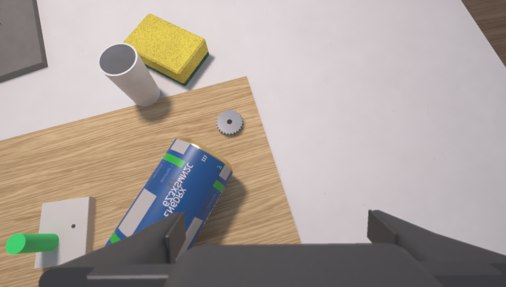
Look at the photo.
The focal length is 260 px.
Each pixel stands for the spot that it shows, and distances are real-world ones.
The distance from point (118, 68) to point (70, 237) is 7.2 in.
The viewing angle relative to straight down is 19°.
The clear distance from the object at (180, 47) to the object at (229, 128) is 2.5 in.
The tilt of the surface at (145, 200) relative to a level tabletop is 26°.
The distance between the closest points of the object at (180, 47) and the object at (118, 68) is 0.6 in.
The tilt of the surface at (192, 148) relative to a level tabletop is 4°.
